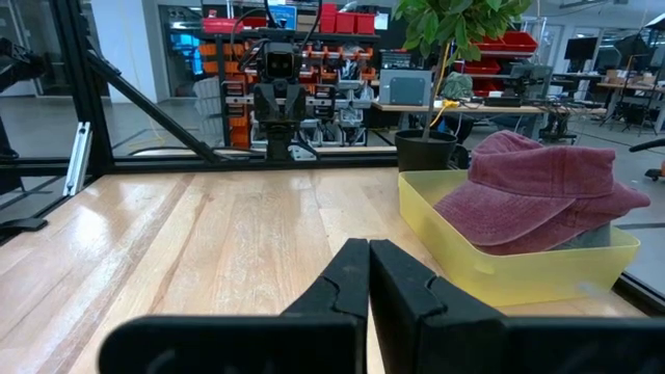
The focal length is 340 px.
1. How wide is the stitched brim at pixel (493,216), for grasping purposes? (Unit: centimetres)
6.0 cm
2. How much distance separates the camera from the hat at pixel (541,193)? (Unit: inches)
14.6 in
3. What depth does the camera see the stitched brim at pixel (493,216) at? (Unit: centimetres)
38.3 cm
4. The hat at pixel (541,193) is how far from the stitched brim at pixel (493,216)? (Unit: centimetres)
5.7 cm
